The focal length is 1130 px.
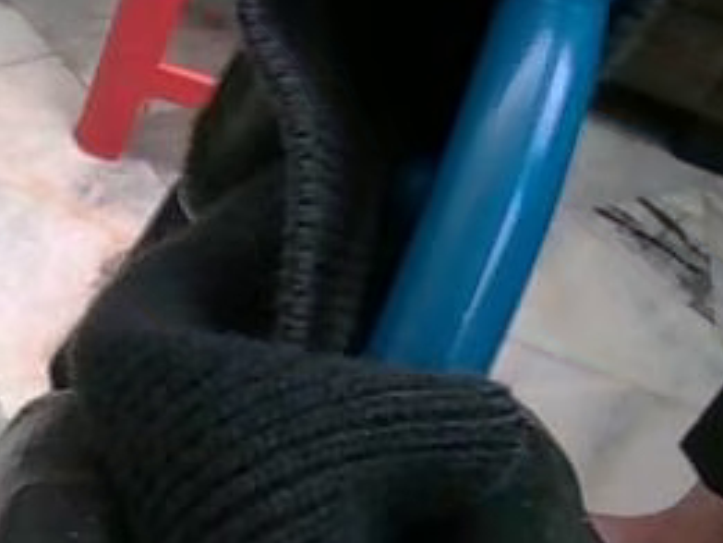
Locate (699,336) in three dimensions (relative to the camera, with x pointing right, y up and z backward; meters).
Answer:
(0.372, -0.077, -1.325)

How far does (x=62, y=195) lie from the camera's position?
1129mm

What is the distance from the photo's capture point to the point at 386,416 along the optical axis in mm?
64

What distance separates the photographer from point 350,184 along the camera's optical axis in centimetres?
8.9

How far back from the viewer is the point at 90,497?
0.07 metres

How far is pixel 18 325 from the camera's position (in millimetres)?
995

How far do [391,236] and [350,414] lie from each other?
30 millimetres

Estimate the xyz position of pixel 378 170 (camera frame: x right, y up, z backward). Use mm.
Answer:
(1, 8, -93)

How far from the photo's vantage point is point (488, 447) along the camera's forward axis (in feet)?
0.23

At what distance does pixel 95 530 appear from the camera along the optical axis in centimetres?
6.3

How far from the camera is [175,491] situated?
60mm

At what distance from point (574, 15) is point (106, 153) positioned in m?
1.15

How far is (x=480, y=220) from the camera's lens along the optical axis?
0.264 feet

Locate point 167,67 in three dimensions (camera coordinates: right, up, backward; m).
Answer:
(-0.199, 0.206, -1.142)

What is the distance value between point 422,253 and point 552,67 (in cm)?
1.7
